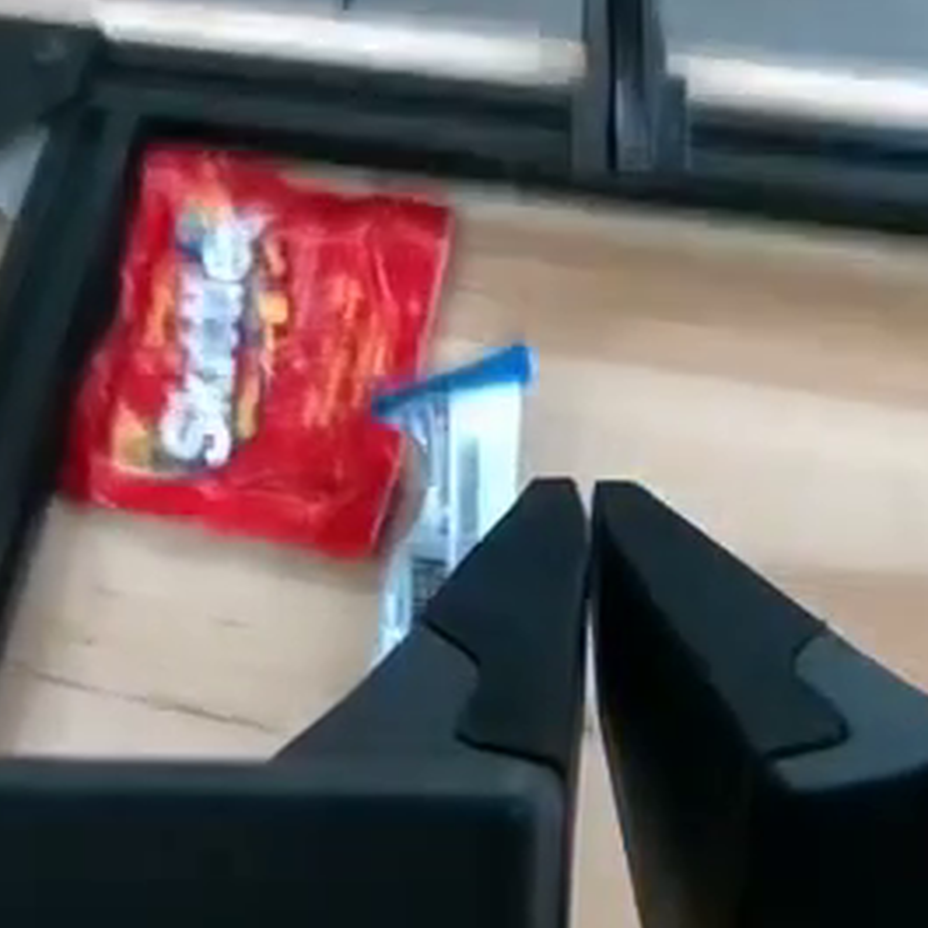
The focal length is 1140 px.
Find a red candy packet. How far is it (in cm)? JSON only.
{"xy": [285, 274], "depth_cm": 24.9}
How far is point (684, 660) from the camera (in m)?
0.072
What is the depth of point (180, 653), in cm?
22.8
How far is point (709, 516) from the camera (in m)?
0.232
